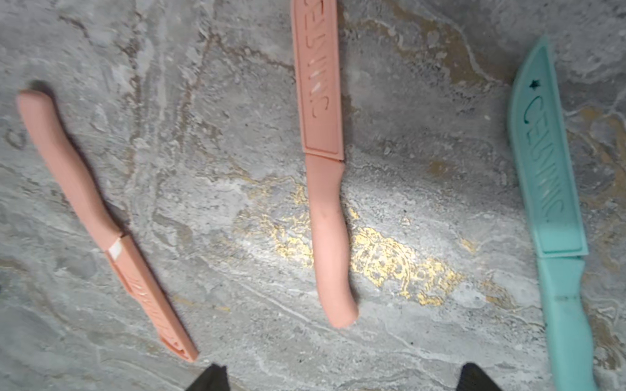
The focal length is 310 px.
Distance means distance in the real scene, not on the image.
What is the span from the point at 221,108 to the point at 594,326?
0.688 ft

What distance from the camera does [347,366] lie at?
0.598 ft

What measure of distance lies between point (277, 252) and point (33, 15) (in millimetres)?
165

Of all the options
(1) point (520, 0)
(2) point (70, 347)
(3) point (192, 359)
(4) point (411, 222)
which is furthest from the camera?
(2) point (70, 347)

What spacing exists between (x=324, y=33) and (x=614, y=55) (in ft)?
0.372

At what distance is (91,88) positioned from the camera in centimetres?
17.7

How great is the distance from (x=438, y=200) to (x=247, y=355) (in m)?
0.151

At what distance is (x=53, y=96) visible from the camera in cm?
18.6

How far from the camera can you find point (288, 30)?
0.461ft

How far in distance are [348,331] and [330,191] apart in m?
0.081

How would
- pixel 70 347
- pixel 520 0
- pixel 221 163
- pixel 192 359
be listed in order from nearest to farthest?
pixel 520 0 → pixel 221 163 → pixel 192 359 → pixel 70 347

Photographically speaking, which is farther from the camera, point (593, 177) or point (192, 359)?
point (192, 359)

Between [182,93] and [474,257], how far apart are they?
0.163m

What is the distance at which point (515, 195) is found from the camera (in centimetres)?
13.1

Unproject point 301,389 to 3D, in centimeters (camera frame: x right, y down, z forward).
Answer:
(-0.7, 11.7, 19.7)

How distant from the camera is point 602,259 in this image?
127 mm

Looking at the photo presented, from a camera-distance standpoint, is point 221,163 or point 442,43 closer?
point 442,43

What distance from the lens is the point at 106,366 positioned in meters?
0.241

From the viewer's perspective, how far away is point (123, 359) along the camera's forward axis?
234 millimetres

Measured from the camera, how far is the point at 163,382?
0.756ft

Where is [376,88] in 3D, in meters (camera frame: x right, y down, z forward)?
(0.028, -0.044, 0.136)

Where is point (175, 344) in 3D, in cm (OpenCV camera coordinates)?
(-8.9, 9.1, 20.9)
